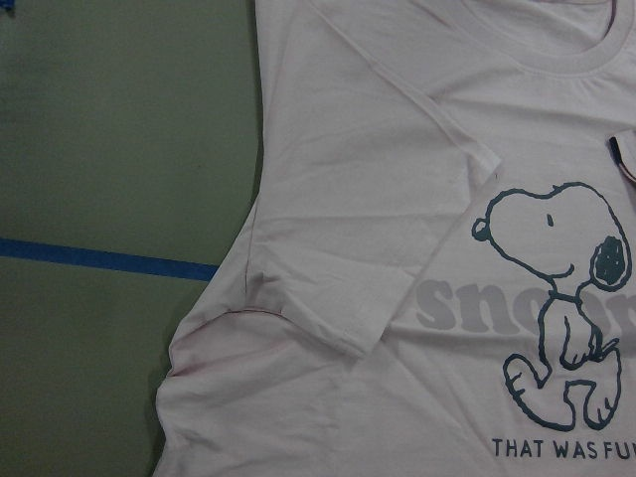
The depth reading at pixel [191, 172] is 29.0 cm.
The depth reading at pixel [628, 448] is 30.2 cm.
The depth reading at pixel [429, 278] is 30.2 cm.
